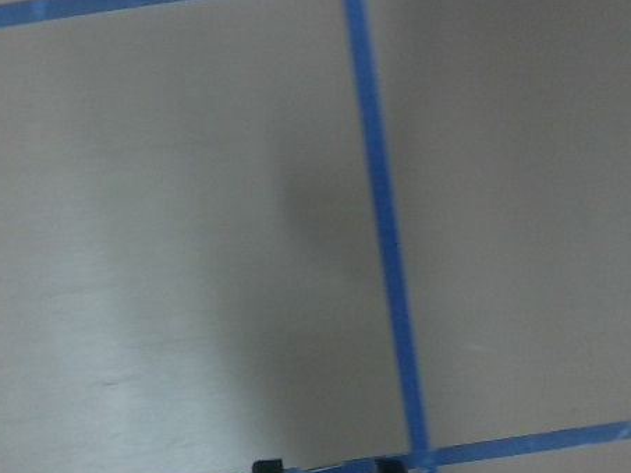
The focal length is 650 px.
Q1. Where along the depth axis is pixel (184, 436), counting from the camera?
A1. 318 mm

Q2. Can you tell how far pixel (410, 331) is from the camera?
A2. 319 mm

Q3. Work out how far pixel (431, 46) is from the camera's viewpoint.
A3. 303 mm

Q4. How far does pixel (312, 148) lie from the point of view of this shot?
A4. 305 mm

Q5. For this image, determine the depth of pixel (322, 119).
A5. 304 mm

